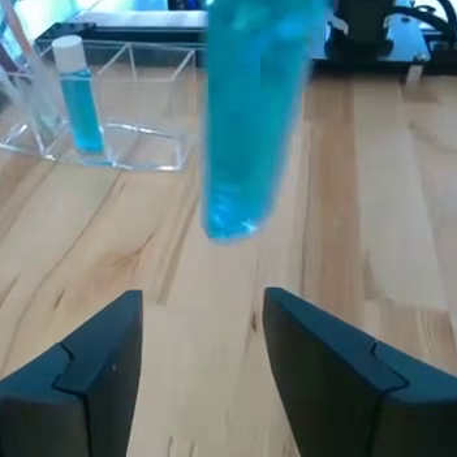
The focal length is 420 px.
(1) How far ahead of the fingertips is the white cap, measured along the gripper's pointing direction?
Solution: Around 9.6 inches
(2) In the image seen by the wrist camera, must the arm shift upward or downward to aim at the blue tube at pixel (263, 21)?
Solution: Up
(3) From the camera, how far is the blue tube at pixel (263, 21)?
Solution: Around 3.6 inches
(4) Determine whether the gripper is lined up with the white cap to a tolerance of 2 inches. Reply YES or NO.
Solution: NO
(5) How far to the left or right of where the gripper is pointing is the blue tube at pixel (263, 21)?
Solution: Right by 0.4 inches
